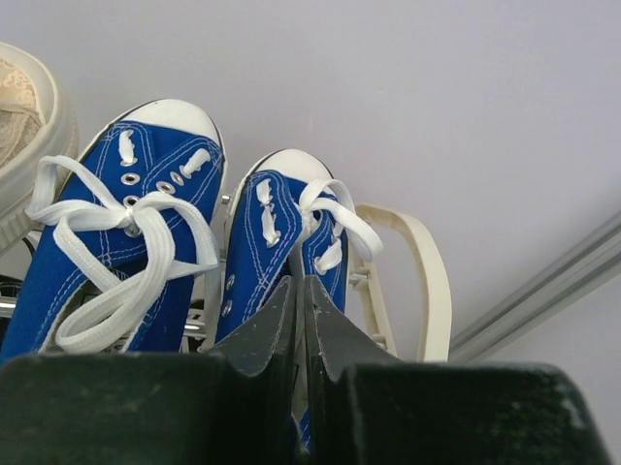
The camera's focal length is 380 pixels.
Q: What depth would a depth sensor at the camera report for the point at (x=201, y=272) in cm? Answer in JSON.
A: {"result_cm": 17.0}
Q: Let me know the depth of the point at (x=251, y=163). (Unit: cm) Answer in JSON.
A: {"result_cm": 41.4}
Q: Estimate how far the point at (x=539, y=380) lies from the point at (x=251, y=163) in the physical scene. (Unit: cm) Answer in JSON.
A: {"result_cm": 40.1}
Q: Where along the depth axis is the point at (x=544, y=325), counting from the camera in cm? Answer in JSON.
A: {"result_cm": 40.2}
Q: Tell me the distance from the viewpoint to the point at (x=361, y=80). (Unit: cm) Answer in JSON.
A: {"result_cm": 33.5}
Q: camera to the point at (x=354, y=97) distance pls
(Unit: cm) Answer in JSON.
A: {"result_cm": 34.5}
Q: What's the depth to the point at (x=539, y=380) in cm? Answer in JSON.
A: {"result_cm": 3.4}
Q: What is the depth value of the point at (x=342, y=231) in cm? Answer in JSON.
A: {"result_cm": 22.7}
